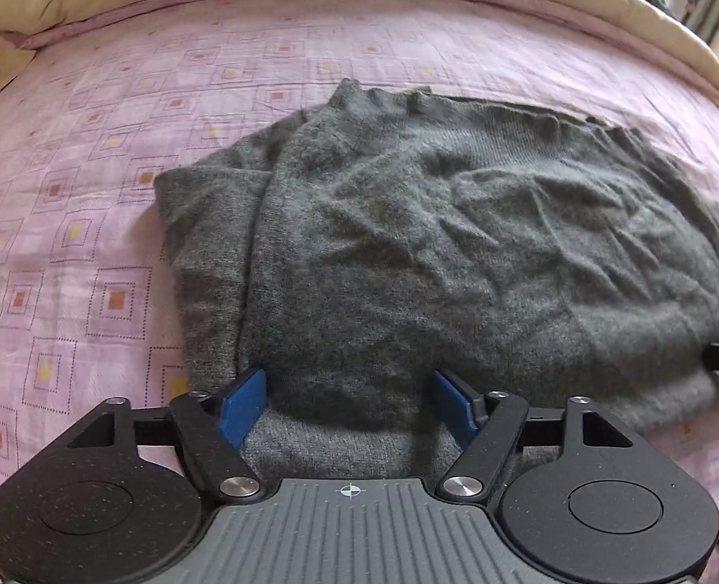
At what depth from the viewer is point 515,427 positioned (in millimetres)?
81

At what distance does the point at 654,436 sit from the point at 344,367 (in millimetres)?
179

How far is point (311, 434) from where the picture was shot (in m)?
0.144

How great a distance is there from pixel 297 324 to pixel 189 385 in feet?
0.190

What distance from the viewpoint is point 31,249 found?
0.179 metres

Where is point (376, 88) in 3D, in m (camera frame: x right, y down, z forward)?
(0.013, -0.150, 0.251)

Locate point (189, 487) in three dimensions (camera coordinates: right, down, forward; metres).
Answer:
(-0.031, 0.036, 0.058)

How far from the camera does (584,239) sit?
200 millimetres

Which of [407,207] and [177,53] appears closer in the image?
[407,207]

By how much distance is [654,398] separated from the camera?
15.4 cm

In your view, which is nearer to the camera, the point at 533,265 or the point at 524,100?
the point at 533,265

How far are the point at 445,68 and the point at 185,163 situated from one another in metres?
0.239

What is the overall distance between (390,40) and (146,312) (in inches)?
13.05

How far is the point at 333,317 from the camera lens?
159 millimetres

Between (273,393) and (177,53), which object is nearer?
(273,393)

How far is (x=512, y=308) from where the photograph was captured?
0.169 metres

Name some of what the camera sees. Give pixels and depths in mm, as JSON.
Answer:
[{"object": "pink bedsheet", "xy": [75, 164], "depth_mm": 213}, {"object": "grey knitted sweater", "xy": [455, 234], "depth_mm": 189}, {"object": "sleeve", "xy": [207, 234], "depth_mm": 173}]

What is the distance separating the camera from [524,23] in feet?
1.313
